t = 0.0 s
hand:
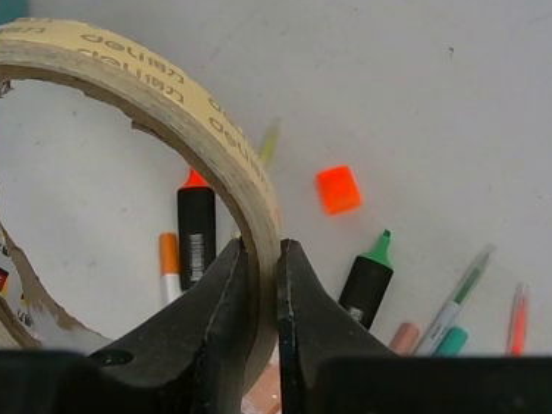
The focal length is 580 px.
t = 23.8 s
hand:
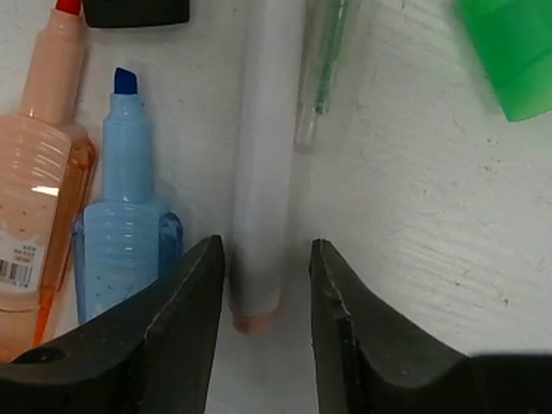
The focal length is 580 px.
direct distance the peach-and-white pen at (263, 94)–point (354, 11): 2.9 centimeters.
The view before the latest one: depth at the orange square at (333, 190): 41.7 centimeters.
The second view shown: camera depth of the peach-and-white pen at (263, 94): 13.1 centimeters.
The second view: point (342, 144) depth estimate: 14.1 centimeters.
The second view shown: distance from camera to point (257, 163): 13.7 centimeters.
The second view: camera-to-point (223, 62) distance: 13.7 centimeters.
